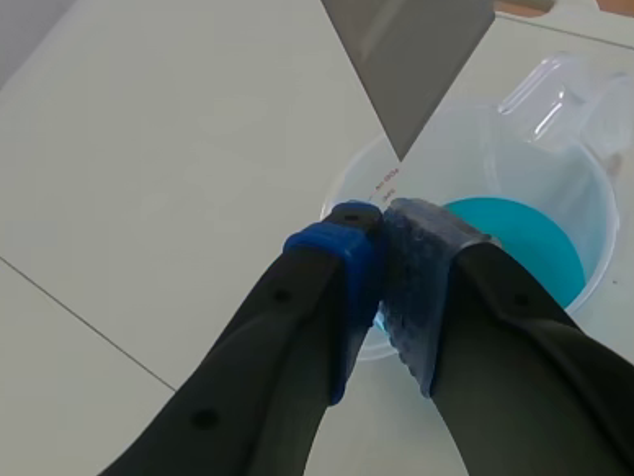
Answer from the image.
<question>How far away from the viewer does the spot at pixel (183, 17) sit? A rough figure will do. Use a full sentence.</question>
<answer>The camera is separated from the spot at pixel (183, 17) by 17 inches.</answer>
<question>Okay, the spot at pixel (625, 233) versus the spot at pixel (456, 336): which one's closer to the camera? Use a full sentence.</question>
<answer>Looking at the spot at pixel (625, 233) and the spot at pixel (456, 336), what sits nearer the lens is the spot at pixel (456, 336).</answer>
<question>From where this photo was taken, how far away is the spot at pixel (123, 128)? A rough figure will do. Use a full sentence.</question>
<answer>The spot at pixel (123, 128) appears at a camera distance of 16 inches.</answer>
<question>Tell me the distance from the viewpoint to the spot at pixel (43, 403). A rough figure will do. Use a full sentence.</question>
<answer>The picture puts the spot at pixel (43, 403) at a depth of 13 inches.</answer>
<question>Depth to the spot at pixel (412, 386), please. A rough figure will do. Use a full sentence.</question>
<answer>Seen from the camera, the spot at pixel (412, 386) lies at a depth of 11 inches.</answer>
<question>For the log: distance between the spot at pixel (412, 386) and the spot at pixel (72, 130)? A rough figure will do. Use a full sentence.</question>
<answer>The estimated distance from the spot at pixel (72, 130) to the spot at pixel (412, 386) is 11 inches.</answer>
